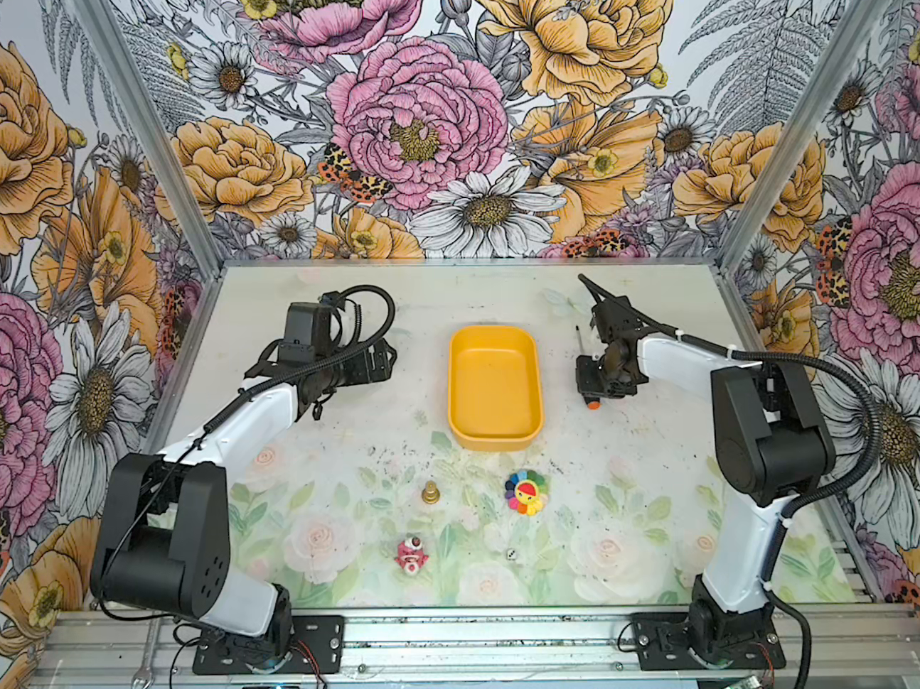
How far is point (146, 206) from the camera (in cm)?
101.4
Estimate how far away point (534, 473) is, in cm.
90.1
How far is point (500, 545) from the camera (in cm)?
84.4
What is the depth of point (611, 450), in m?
0.955
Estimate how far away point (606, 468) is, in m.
0.931
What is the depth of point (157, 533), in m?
0.461
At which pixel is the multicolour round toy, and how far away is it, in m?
(526, 493), 0.885 m
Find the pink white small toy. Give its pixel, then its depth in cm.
(410, 556), 78.8 cm
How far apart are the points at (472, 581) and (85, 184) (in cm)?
85.4
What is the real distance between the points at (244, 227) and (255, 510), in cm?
62.3
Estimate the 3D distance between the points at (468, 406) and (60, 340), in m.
0.651
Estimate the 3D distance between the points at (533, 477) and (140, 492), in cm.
60.8
